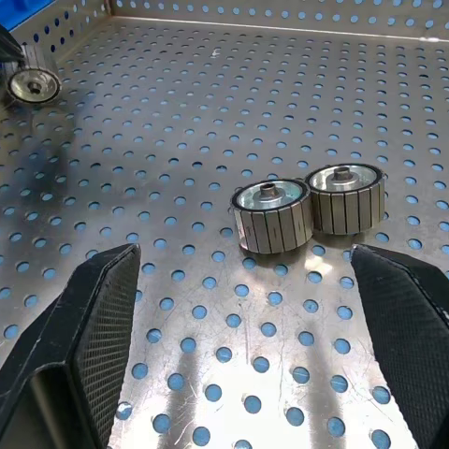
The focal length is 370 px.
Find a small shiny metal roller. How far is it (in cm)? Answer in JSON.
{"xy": [33, 81], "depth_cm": 27.5}
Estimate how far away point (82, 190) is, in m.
0.220
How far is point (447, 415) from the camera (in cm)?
6.1
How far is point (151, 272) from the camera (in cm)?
17.9
